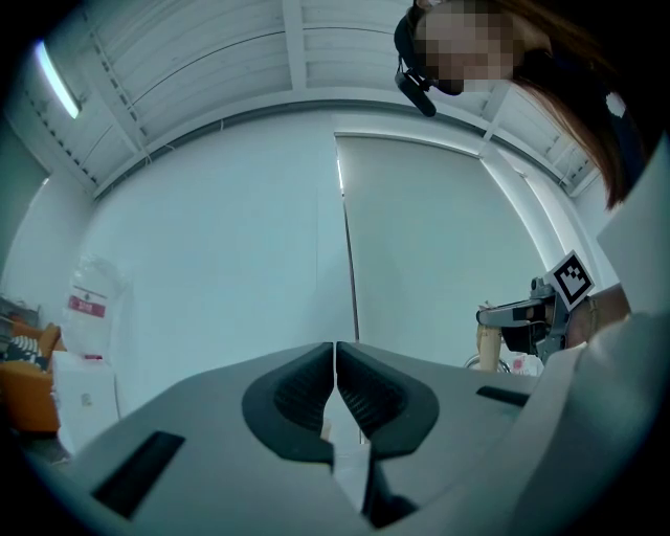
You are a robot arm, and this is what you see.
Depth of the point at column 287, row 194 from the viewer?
65.9 centimeters, roughly.
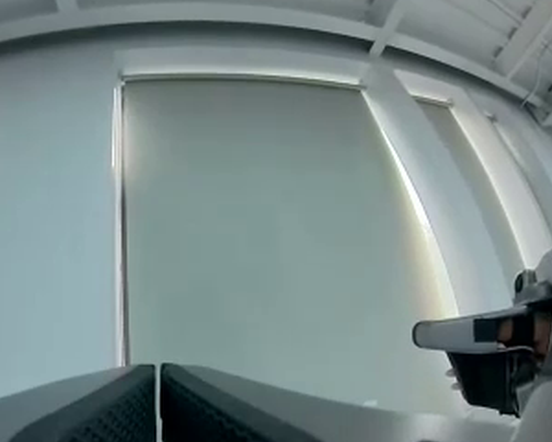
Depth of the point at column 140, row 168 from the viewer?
119.6 centimeters, roughly.
